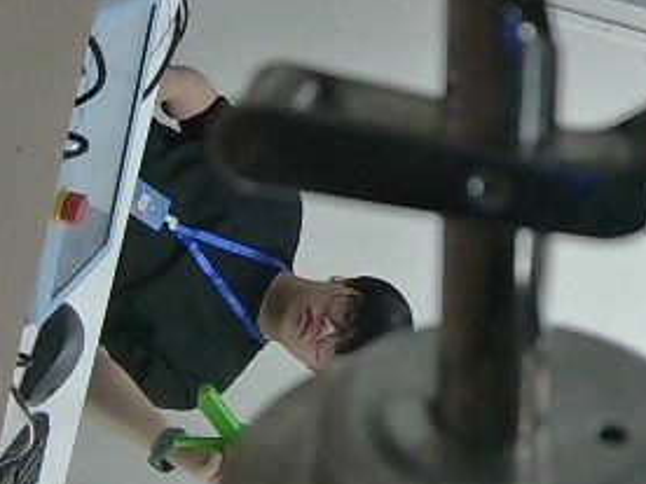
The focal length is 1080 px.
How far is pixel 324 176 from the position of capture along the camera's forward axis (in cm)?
14.3

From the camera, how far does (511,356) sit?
6.12 inches

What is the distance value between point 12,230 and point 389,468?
47.6 cm

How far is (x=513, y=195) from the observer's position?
14.4cm

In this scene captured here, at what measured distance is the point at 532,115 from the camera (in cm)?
14.3

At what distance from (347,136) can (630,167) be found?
39mm

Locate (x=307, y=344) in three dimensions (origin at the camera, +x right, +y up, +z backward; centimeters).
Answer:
(-2.5, -17.6, -189.8)

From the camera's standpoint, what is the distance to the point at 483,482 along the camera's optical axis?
15.0cm

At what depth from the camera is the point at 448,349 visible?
0.159 meters

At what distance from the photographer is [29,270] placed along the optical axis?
2.118ft

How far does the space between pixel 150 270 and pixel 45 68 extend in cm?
123.9

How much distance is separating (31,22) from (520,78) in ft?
1.390

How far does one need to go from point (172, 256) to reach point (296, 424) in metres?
1.648

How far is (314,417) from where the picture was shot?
0.567ft

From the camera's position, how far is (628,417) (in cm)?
16.4

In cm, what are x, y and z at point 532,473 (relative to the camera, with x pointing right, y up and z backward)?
(2.9, -3.2, -15.2)

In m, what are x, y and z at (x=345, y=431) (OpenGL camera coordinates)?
(0.003, -0.028, -0.164)
